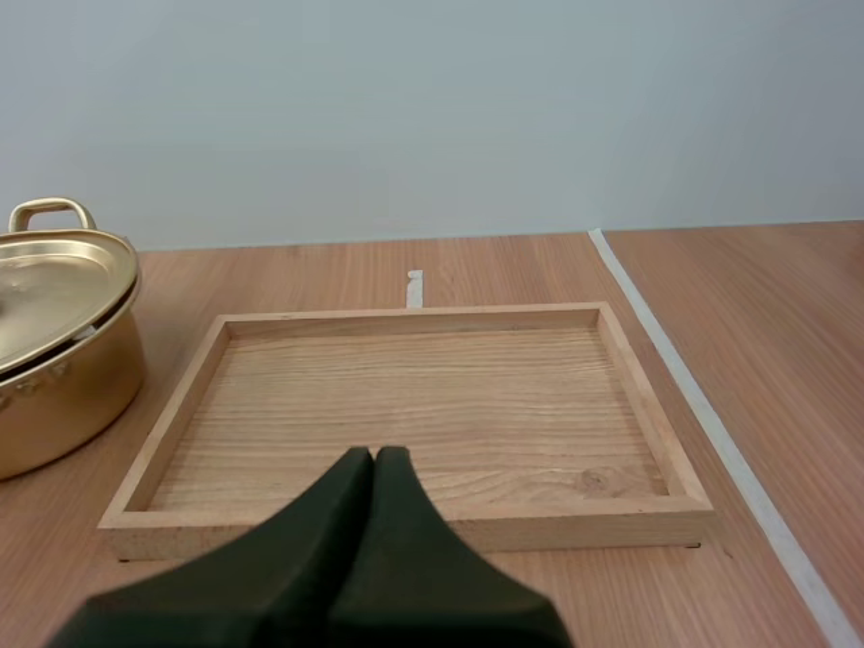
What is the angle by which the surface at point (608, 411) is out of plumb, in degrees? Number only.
89
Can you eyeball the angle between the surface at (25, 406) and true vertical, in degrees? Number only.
15
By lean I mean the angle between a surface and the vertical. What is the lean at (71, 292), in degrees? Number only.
84
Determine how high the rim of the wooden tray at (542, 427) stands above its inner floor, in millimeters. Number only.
16
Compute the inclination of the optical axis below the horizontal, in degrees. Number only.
36
